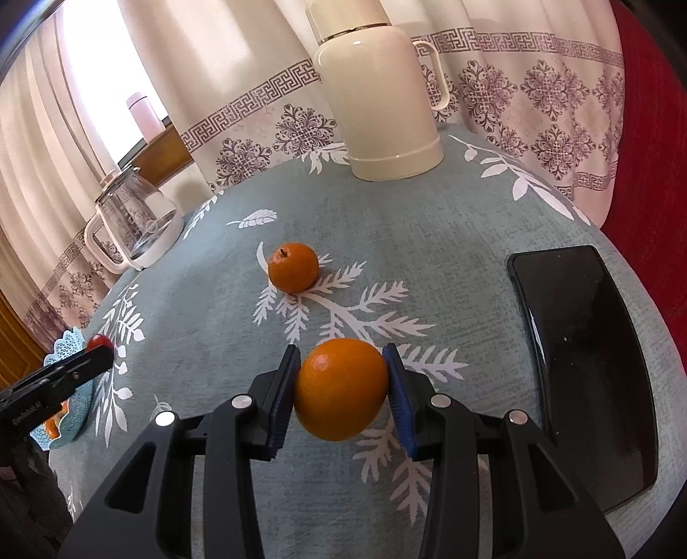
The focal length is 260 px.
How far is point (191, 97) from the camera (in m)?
0.378
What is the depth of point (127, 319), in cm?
29.9
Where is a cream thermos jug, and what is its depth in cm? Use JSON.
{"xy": [380, 99], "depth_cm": 22.4}
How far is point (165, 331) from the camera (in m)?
0.240
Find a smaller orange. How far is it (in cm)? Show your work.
Pixel: (293, 272)
Endpoints: (275, 287), (312, 249)
Apparent size = √((312 − 275)² + (287 − 249)²) = 53 px
True size ≈ 4.0 cm
Distance = focal length × true size ÷ apparent size = 260 × 4.0 ÷ 53 = 19.6 cm
